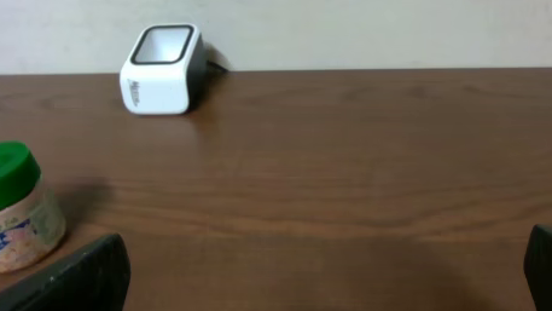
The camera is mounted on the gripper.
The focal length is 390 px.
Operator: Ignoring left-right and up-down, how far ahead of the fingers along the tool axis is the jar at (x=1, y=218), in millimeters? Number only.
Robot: 150
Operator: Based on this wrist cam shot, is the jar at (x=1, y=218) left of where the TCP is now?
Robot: Yes
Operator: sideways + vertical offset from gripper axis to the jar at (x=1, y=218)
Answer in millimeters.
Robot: left 230 and down 107
